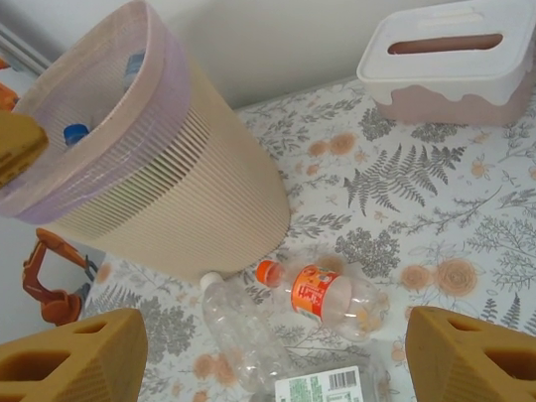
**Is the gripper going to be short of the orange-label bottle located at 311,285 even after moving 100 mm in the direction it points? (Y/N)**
Y

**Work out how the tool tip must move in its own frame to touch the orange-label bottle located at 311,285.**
Move the gripper 39 mm right, 209 mm down and 260 mm forward.

